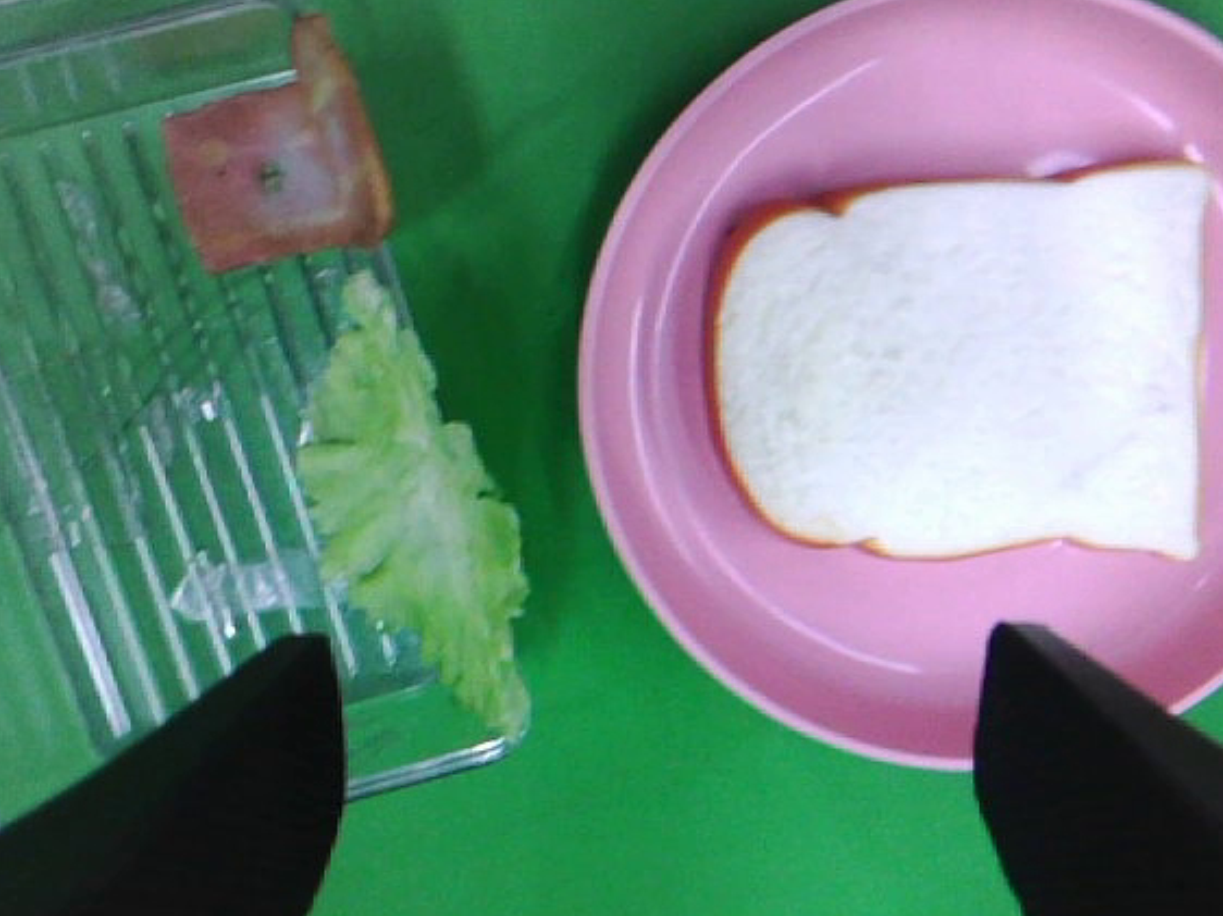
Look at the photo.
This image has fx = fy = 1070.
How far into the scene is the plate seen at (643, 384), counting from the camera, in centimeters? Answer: 28.9 centimeters.
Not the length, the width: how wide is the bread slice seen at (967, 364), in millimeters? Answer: 128 millimeters.
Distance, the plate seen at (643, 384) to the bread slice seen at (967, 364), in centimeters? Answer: 8.5 centimeters.
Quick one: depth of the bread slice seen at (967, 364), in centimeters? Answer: 27.7 centimeters.
